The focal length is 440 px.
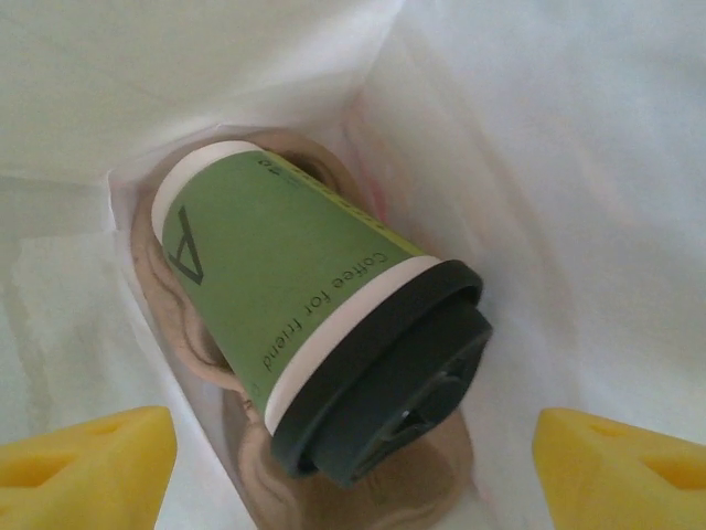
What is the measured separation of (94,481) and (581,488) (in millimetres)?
81

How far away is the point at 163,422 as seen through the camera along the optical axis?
90 millimetres

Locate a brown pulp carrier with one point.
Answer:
(441, 486)

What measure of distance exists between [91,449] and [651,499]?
84 mm

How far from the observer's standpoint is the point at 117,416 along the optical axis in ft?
0.28

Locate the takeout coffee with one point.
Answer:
(287, 287)

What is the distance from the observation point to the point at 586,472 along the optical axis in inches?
2.93

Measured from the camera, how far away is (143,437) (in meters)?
0.08

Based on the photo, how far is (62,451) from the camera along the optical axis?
0.232 ft

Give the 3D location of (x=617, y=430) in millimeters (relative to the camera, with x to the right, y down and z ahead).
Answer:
(49, 30, 78)

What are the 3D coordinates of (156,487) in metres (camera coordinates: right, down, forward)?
(-0.039, 0.045, 0.087)

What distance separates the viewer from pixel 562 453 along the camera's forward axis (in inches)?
3.24

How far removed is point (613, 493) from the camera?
0.219 ft

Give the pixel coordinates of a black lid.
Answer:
(386, 387)

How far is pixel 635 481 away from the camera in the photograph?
0.06 m
